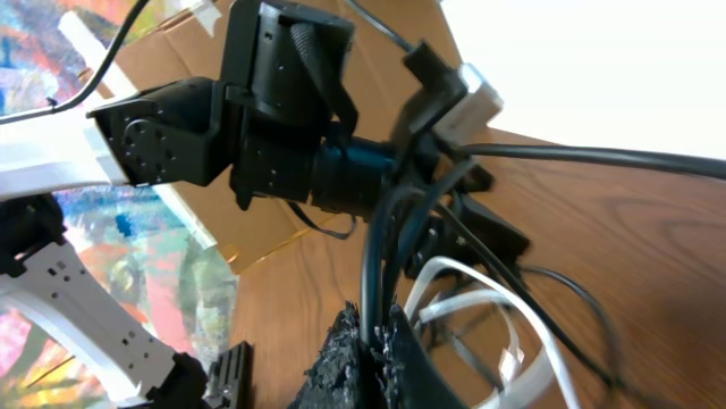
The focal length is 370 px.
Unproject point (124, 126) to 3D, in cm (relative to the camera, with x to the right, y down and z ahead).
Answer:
(-14.4, -4.7, 22.4)

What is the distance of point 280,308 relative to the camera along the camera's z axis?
2.464ft

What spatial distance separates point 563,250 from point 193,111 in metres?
0.504

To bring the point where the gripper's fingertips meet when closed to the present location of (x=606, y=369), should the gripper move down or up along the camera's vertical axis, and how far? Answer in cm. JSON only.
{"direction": "down", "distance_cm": 13.1}

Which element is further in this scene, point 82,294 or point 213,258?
point 213,258

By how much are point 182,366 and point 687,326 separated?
0.561 meters

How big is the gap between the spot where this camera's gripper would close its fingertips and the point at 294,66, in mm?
158

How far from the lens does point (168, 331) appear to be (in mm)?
1030

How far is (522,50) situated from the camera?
72.7 centimetres

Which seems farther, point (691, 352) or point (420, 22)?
point (420, 22)

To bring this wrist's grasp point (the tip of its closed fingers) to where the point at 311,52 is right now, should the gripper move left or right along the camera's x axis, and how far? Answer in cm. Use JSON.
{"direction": "left", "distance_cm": 2.6}

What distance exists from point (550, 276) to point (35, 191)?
55.1 cm

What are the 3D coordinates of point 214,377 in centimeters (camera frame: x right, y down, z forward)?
(-24.5, 29.6, 61.8)

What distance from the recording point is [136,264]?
95.7 centimetres

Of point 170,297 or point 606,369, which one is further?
point 170,297

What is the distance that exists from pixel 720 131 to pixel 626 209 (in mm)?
138

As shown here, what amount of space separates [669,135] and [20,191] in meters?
0.743

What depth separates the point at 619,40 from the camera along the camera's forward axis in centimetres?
51.8

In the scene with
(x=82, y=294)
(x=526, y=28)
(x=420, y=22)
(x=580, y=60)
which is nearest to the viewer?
(x=82, y=294)

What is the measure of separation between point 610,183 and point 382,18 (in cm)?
61.8

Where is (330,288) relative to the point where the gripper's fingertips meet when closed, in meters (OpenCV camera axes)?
(-0.057, 0.133, 0.632)

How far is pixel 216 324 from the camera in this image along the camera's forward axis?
3.459 feet

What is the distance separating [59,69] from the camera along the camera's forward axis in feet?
2.746

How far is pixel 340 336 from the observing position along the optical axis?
0.081m

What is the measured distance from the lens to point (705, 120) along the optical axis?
46.7 cm

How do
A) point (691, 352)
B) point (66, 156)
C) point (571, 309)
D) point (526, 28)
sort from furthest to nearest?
1. point (526, 28)
2. point (571, 309)
3. point (691, 352)
4. point (66, 156)

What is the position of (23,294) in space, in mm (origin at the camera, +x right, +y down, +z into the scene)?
(-305, 83, 331)
